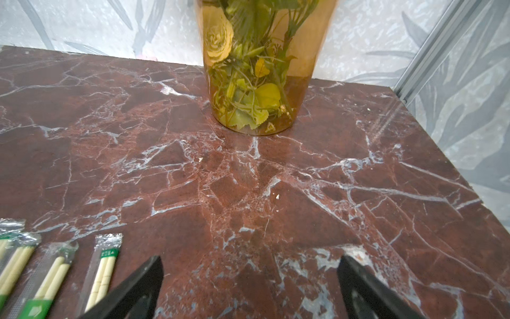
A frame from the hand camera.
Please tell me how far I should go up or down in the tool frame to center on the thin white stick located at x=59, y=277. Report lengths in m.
0.049 down
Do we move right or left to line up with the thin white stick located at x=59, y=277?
left
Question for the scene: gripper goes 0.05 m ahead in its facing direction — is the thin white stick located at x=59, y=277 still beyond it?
no
